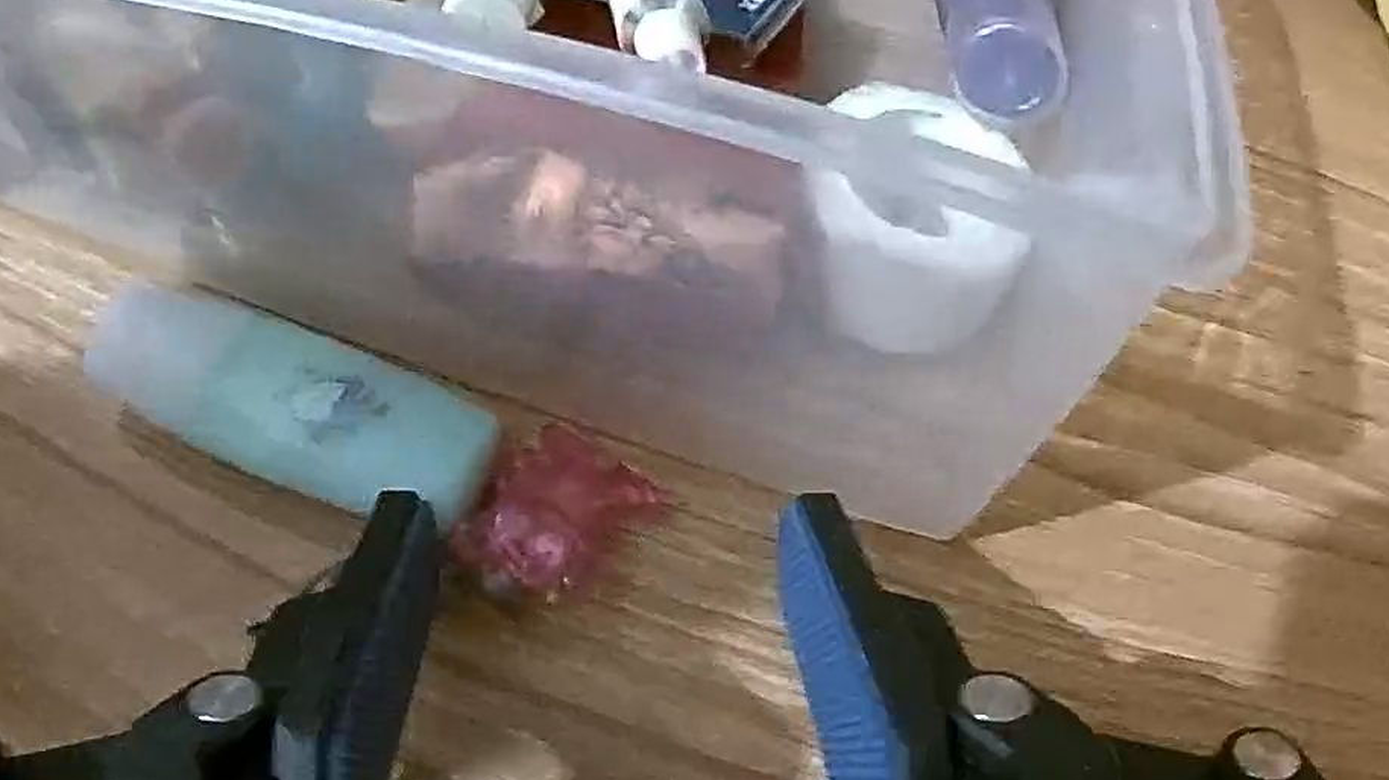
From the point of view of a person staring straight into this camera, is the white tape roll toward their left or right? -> left
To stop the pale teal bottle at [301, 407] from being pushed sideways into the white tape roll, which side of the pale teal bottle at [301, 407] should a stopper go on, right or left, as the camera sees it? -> right
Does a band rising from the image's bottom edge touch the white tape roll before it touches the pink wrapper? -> no
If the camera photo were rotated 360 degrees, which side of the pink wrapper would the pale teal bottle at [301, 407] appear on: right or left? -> left
